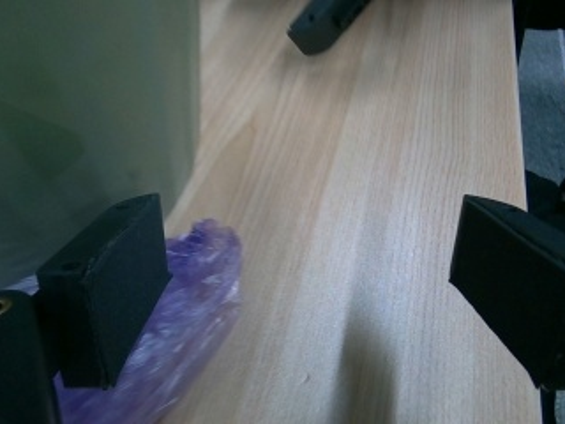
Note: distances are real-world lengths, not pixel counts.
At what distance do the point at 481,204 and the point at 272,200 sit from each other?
8.1 centimetres

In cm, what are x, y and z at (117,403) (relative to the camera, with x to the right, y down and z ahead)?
(-4.1, 4.8, 9.4)

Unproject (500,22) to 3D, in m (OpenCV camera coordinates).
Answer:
(0.131, -0.114, 0.229)

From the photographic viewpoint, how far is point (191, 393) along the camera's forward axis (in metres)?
0.113

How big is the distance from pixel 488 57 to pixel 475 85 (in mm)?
27

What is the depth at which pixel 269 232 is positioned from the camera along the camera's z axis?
5.61 inches

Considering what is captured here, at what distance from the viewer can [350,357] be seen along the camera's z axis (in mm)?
122

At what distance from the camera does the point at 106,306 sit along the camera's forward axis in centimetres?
6.9

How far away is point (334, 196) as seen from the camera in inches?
6.04

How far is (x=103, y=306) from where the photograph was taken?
0.223 ft

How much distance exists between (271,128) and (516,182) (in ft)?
0.358

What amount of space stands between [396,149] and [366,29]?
0.285 ft

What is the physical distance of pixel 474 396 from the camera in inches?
4.71

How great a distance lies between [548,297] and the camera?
6.7cm

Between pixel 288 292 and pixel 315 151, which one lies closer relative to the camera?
pixel 288 292

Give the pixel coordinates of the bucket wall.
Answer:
[46, 113]

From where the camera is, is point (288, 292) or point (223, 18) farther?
point (223, 18)

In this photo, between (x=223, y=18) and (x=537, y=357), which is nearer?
(x=537, y=357)
